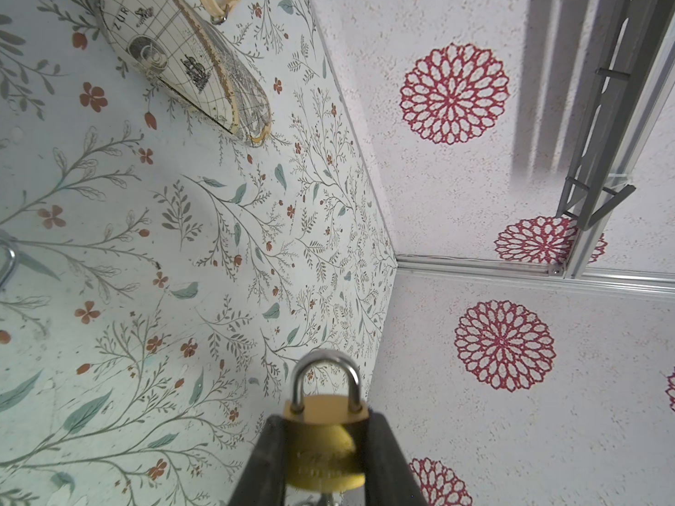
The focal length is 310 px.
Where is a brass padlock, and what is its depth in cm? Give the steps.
Location: (328, 420)
Edge pixels: (285, 421), (367, 421)
Size in the image = 367 - 285 = 82 px
Real size ≈ 2.2 cm
Distance from the camera = focal length * real size / size in the image = 310 * 2.2 / 82 = 8.3 cm
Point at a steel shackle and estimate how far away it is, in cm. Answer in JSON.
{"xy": [352, 373], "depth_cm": 9.4}
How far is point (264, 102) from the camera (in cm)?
30.5
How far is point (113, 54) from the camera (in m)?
0.216
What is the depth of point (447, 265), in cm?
86.3
